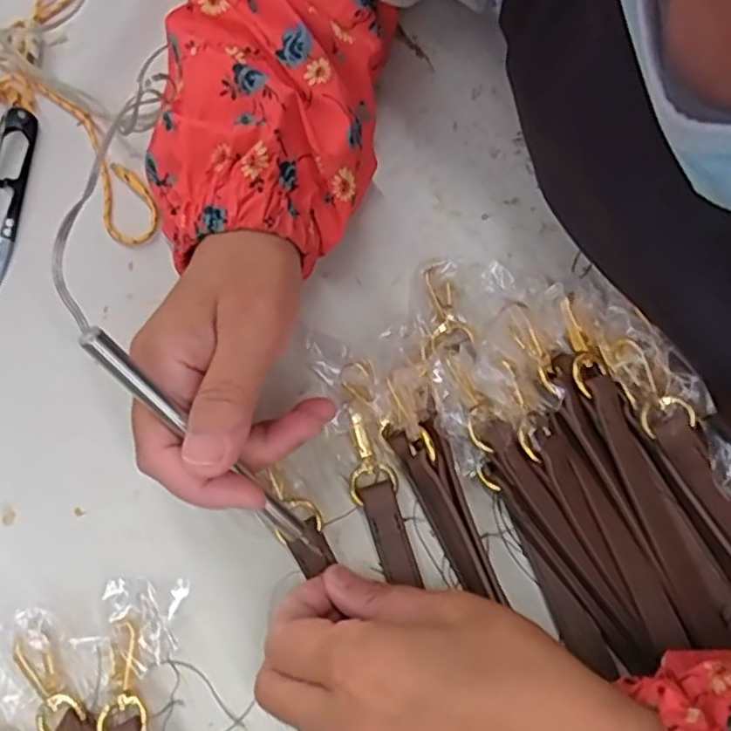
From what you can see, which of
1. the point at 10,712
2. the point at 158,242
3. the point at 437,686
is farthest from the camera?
the point at 158,242

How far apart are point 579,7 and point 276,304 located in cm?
15.3

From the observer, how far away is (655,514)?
30.9 centimetres

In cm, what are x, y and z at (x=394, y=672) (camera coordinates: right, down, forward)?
(1.0, 10.7, 24.1)

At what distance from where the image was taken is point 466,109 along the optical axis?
0.376 metres

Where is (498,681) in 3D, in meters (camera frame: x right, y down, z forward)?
(0.045, 0.107, 0.234)

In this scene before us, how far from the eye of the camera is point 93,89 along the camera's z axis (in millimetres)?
374

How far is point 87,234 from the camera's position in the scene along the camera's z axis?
36.5 centimetres

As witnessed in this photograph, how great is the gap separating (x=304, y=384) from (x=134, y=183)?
143 millimetres

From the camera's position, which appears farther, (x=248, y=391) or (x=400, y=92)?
(x=400, y=92)

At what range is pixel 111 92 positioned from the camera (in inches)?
14.88

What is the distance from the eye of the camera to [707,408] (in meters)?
0.274

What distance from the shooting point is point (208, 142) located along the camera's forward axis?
29.4 centimetres

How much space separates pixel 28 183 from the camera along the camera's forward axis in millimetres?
364

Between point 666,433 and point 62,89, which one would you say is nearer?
point 666,433

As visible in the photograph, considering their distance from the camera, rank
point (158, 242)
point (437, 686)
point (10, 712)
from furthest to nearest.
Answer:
point (158, 242)
point (10, 712)
point (437, 686)

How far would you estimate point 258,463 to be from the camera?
0.918 feet

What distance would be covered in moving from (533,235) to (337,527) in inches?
6.96

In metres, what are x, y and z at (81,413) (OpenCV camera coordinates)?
(-0.139, 0.024, 0.339)

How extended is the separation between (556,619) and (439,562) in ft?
0.189

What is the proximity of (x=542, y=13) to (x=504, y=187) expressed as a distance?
10.6 cm

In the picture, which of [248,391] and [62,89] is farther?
[62,89]
